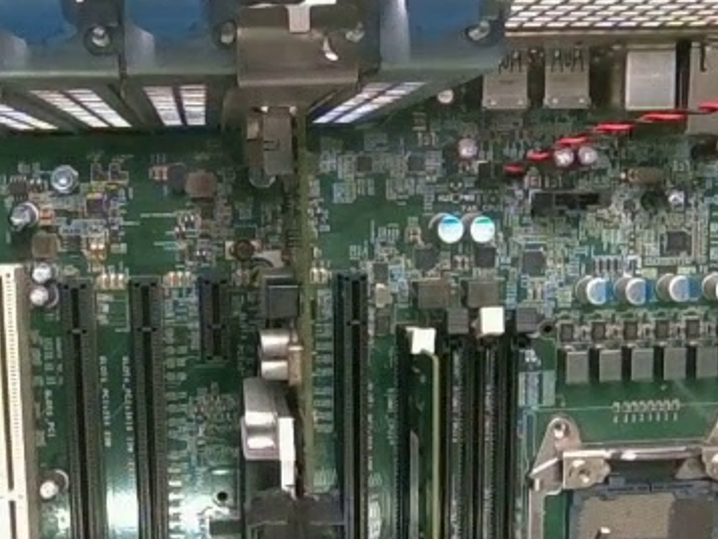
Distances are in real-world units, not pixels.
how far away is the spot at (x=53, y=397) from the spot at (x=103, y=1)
5.7 inches
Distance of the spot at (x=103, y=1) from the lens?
4.7 inches
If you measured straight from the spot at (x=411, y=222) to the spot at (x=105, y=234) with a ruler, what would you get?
3.6 inches
